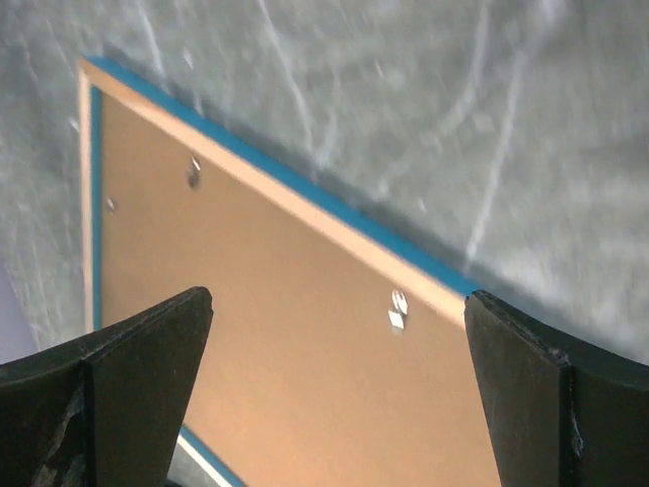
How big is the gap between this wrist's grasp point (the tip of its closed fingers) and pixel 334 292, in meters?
0.15

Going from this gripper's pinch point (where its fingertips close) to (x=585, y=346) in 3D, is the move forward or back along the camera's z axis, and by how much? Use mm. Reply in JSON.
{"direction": "back", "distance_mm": 60}

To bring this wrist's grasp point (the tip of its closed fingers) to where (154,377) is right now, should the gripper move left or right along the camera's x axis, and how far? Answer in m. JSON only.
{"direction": "left", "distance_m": 0.046}

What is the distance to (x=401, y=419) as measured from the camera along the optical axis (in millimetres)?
298

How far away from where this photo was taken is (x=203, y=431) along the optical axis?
472 mm

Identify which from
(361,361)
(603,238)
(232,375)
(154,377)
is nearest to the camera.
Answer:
(154,377)

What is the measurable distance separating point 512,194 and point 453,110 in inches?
1.98

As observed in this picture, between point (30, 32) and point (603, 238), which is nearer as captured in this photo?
point (603, 238)

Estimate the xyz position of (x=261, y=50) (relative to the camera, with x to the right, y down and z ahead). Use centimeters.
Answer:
(-3.8, -11.8, 27.0)

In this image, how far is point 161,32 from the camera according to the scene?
317 mm

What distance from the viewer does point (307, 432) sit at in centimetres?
36.4

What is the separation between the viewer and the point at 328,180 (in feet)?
0.89

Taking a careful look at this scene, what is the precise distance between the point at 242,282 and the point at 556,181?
0.24 m

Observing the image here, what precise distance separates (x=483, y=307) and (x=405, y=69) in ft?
0.47

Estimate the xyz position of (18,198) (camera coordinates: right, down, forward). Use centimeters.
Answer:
(-37.2, -5.5, 55.8)

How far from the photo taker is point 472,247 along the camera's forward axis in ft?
0.75

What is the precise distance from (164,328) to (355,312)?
0.19 metres

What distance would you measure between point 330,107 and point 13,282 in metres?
0.63

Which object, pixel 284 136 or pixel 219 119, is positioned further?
pixel 219 119

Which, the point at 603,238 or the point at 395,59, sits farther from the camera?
the point at 395,59

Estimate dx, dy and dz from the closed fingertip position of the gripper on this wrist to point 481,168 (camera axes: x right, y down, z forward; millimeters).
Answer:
(73, -55, 64)

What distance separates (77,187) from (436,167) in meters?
0.39

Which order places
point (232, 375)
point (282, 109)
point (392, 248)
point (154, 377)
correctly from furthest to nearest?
point (232, 375) → point (282, 109) → point (392, 248) → point (154, 377)

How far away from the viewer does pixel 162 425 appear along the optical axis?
0.12m

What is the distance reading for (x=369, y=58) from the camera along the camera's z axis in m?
0.23

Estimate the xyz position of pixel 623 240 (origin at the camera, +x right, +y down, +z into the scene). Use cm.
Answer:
(13.3, -0.1, 18.6)

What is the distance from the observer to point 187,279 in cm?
39.7
